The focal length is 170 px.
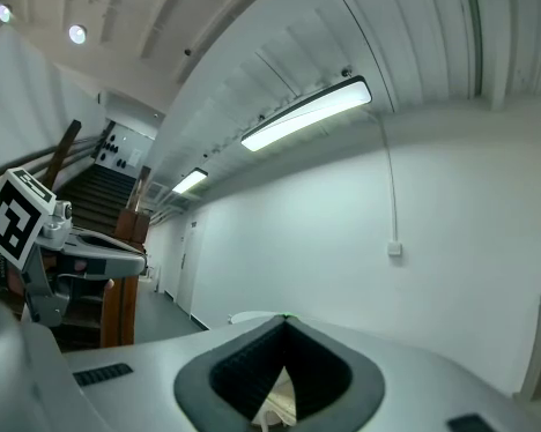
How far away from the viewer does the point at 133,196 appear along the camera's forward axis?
2.344m

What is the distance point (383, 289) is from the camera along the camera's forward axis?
0.960 meters

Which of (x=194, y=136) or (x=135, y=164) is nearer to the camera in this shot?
(x=194, y=136)

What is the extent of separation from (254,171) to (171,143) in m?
1.147

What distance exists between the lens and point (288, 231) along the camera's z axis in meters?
1.706

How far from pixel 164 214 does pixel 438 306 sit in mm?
6427

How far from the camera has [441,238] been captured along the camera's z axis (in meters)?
0.805

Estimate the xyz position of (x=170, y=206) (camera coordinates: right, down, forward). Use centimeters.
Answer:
(-245.8, -27.5, 406.1)

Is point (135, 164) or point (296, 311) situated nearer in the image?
point (296, 311)

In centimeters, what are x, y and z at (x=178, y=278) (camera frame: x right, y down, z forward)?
(-201.3, 132.3, 344.3)

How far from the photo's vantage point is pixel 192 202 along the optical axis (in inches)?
161.51

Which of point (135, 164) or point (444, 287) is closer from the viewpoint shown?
point (444, 287)

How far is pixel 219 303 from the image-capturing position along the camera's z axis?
7.067ft

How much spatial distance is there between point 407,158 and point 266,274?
1.640 m

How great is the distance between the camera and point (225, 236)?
2502 millimetres

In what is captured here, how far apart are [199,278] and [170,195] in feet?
6.679

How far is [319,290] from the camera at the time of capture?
127.9cm
